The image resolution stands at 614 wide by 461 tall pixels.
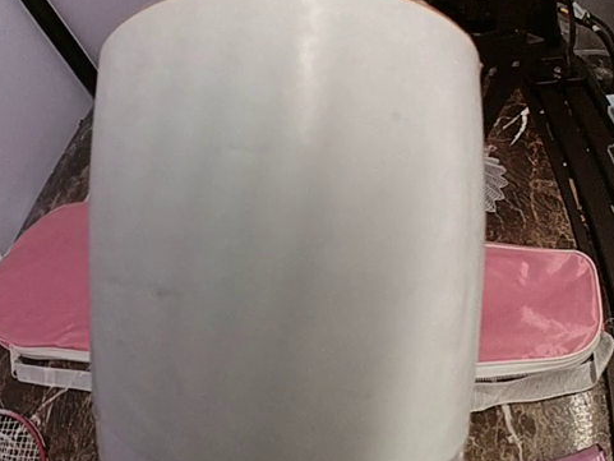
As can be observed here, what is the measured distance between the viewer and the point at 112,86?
0.058 m

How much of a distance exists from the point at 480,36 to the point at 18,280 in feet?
1.822

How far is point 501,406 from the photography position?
247mm

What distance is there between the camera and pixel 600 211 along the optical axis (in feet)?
0.982

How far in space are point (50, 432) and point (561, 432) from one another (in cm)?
42.4

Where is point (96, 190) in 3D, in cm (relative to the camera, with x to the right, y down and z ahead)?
(-3.2, -0.6, 6.1)

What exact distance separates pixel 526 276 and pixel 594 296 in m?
0.051

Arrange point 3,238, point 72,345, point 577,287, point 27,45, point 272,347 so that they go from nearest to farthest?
1. point 272,347
2. point 577,287
3. point 72,345
4. point 3,238
5. point 27,45

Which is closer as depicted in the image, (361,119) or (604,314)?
(361,119)

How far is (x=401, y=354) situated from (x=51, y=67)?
896mm

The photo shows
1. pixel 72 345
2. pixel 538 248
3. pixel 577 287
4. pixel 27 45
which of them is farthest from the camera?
pixel 27 45

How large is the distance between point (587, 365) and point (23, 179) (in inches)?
31.32

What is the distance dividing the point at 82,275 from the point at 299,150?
1.532 ft

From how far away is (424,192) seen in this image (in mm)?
54

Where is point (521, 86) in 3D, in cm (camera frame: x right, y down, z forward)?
(22.8, -15.0, 40.9)

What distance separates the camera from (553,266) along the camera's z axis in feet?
0.896

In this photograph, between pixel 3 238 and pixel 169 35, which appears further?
pixel 3 238

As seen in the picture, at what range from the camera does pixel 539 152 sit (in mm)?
353

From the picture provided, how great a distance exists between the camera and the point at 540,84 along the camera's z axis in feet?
1.292

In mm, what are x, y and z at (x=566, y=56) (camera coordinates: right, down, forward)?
(291, -189, 403)

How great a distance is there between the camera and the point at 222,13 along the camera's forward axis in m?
0.049

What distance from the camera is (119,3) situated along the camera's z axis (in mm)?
687
